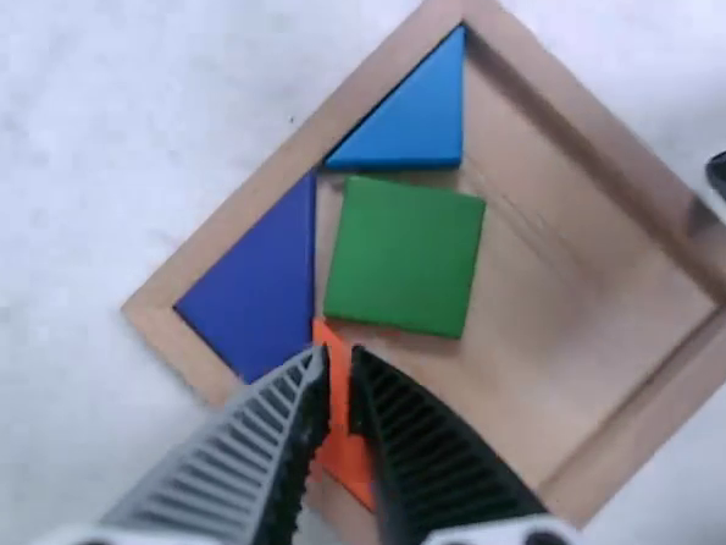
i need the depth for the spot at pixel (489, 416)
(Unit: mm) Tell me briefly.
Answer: Maybe 149 millimetres.
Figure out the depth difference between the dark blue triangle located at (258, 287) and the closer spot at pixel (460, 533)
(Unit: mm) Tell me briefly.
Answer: Something like 67 millimetres.
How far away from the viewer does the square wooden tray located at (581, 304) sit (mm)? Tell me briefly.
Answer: 150 millimetres.
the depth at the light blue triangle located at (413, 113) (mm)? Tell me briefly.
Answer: 143 millimetres, roughly.
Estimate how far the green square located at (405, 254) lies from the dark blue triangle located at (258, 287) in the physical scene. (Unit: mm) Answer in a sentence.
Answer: They're about 40 millimetres apart.
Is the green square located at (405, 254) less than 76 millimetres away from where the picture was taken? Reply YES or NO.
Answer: NO
